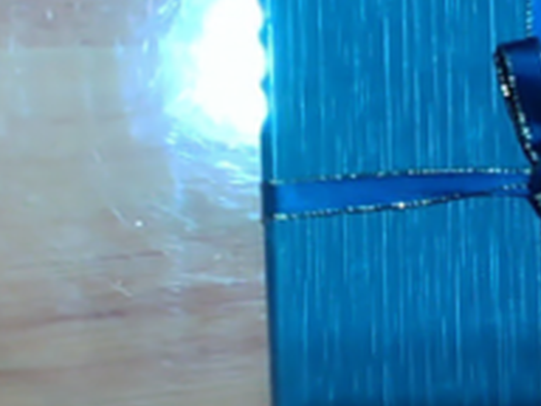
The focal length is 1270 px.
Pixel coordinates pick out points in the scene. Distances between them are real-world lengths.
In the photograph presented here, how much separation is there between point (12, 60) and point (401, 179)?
0.142m

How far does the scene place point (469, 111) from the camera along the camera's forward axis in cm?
31.6

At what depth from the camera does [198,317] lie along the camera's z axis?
39.4cm

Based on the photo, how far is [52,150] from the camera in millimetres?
394

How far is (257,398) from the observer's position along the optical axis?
39.3 centimetres

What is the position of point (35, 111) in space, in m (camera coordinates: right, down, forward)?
(-0.072, -0.028, 0.395)

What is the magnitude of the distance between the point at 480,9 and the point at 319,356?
9.5 cm

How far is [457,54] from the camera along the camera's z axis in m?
0.317

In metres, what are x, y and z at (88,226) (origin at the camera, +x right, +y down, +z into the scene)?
(-0.056, 0.007, 0.394)

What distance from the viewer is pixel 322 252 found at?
316 mm

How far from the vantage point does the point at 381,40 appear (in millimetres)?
317

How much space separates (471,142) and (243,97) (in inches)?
3.93

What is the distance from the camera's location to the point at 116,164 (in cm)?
39.5

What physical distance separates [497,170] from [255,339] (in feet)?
0.365

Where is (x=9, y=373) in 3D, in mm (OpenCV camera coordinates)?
(-80, 52, 393)

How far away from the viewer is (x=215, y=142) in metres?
0.395

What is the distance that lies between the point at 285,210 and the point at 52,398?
0.393 feet
